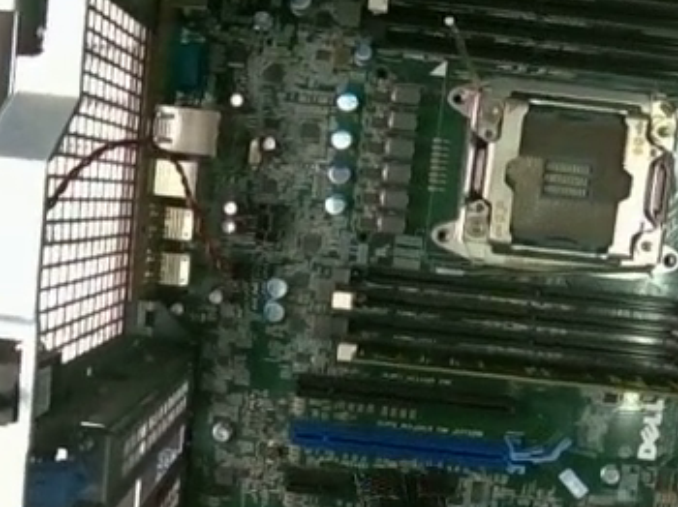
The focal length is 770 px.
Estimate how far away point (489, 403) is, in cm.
31.6
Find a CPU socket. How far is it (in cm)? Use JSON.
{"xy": [568, 178], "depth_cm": 31.2}
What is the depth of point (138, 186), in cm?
28.1
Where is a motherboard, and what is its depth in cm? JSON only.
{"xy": [504, 219], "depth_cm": 31.1}
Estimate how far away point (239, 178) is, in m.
0.316
